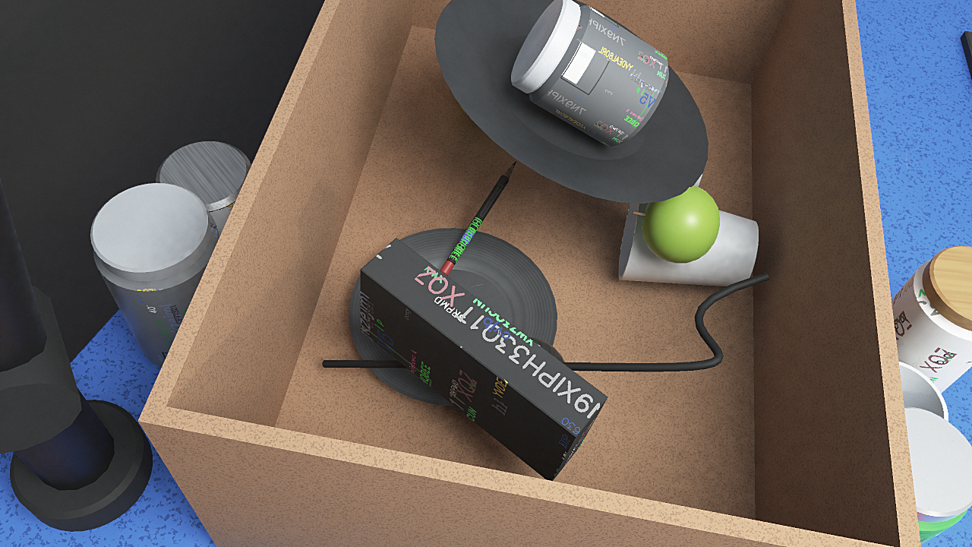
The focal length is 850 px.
Question: How far back from the lens is the jar at (153, 258) (centimetres)?
Answer: I'd say 58.0cm.

Question: What distance separates the box at (476, 359) from the camera (centimetres)?
Answer: Depth: 54.2cm.

Question: In this picture, how far from the camera is the pen at (477, 221) (centimetres)?
Answer: About 76.4cm.

Question: Between the spot at (948, 263) and the spot at (247, 34), which is further from where the shot was taken?
Answer: The spot at (247, 34).

Question: How much deeper does the spot at (684, 352) sit in the image than the spot at (497, 415) (centimetres)?
Answer: 15.8cm farther.

Question: What's the as-the-crow-flies distance from the pen at (477, 221) to the jar at (153, 258) (centimetres)?
Answer: roughly 28.8cm

